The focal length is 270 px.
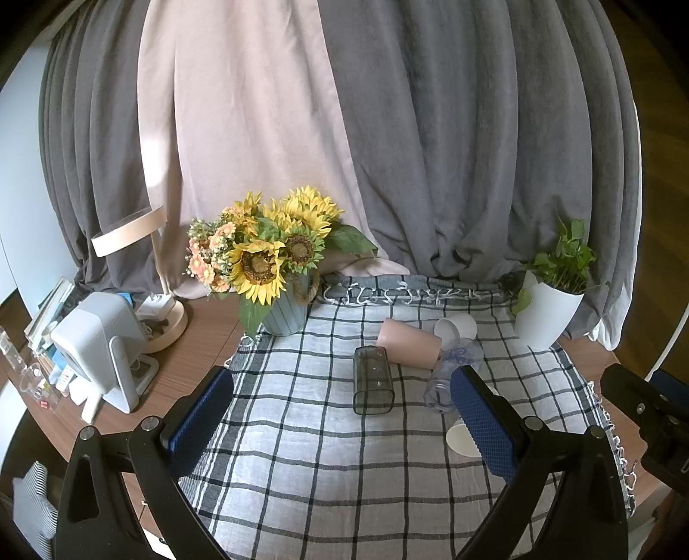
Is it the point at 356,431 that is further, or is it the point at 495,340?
the point at 495,340

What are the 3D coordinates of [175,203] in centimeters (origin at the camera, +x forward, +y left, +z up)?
(56.5, 43.0, 23.3)

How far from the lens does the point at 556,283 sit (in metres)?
0.382

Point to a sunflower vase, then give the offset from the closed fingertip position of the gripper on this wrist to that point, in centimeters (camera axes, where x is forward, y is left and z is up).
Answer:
(286, 310), offset (35.1, 10.1, 0.1)

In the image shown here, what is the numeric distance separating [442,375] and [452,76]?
520 millimetres

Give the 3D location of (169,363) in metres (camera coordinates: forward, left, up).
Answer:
(0.459, 0.361, -0.150)

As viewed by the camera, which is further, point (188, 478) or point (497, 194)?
point (497, 194)

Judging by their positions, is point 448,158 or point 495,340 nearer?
point 448,158

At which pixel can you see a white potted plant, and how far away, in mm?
[546,315], 394 mm

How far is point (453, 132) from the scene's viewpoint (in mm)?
401

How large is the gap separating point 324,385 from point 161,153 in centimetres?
62.3

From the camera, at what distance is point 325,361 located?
1.530 ft

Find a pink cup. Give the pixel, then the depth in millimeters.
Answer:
(409,348), 418 millimeters

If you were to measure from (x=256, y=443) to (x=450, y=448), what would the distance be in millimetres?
279

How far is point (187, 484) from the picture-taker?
25.6 cm

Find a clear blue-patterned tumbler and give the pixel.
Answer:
(452, 370)

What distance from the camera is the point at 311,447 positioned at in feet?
1.067

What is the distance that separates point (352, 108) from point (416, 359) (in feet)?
1.581

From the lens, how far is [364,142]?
0.470 metres

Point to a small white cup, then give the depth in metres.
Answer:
[455,326], 0.434 metres

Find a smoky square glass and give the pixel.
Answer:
[372, 378]

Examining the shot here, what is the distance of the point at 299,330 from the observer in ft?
1.758

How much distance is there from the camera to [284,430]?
0.348m
